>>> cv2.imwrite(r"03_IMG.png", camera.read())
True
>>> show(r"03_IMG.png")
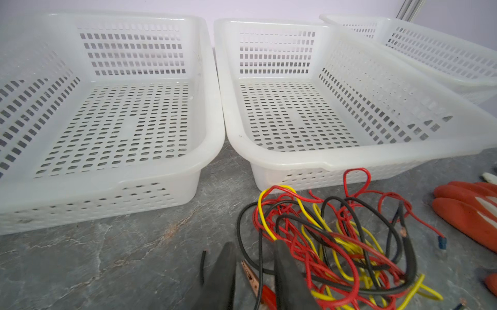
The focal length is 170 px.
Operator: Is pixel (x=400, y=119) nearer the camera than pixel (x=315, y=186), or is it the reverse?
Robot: pixel (x=315, y=186)
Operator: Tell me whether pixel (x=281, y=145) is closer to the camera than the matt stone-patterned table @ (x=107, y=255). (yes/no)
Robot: no
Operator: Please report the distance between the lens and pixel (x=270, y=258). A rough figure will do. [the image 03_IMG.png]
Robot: approximately 17 centimeters
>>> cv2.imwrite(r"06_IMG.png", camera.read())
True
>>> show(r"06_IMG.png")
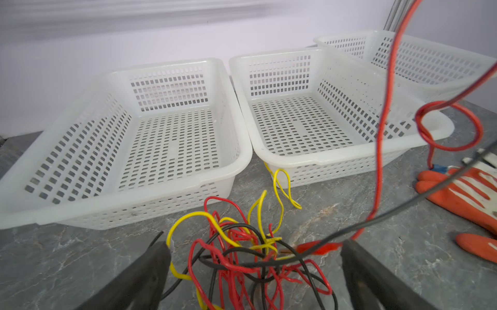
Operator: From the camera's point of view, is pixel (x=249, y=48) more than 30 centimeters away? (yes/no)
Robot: yes
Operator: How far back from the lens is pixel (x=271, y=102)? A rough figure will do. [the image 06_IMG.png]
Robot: approximately 46 centimeters
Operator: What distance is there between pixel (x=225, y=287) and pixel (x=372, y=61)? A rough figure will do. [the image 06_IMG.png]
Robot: approximately 72 centimeters
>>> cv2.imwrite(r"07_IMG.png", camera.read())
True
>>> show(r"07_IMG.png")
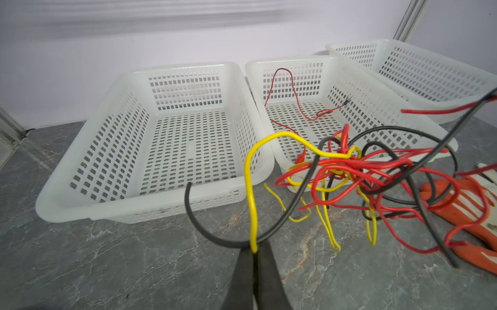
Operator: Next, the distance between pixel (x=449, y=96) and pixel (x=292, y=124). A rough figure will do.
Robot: approximately 42 centimeters
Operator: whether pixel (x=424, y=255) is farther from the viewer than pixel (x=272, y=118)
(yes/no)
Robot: no
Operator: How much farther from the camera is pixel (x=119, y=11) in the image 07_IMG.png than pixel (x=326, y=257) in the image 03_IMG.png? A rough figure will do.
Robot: 20 centimeters
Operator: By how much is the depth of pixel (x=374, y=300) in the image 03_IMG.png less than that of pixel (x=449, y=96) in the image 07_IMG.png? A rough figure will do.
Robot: 31 centimeters
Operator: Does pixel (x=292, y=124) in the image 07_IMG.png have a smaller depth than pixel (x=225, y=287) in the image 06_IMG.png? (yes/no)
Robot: no
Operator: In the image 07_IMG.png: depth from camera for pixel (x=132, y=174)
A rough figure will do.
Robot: approximately 32 centimeters
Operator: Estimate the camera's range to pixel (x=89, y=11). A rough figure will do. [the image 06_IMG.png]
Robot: approximately 36 centimeters
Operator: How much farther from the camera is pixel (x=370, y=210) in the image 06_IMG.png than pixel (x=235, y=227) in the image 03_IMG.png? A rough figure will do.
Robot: 7 centimeters
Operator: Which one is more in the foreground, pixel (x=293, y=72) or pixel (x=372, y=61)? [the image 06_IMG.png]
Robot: pixel (x=293, y=72)
